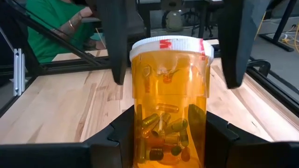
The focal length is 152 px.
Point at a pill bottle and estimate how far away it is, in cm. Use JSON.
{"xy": [168, 103], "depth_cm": 7.3}
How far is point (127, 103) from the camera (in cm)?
41.4
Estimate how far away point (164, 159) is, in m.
0.071
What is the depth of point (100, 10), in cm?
9.3
